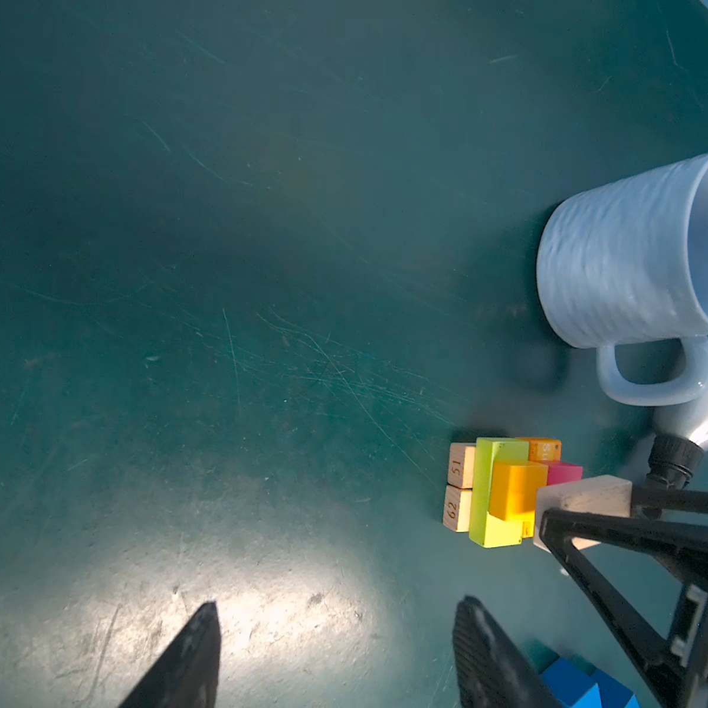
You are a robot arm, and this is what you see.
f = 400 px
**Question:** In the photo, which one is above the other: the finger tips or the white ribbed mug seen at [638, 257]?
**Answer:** the white ribbed mug seen at [638, 257]

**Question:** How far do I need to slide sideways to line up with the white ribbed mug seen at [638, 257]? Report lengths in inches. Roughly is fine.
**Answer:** 7 inches to the right

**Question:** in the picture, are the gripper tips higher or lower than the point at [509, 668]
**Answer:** higher

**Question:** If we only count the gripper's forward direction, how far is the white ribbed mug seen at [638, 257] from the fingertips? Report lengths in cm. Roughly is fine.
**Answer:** about 16 centimeters

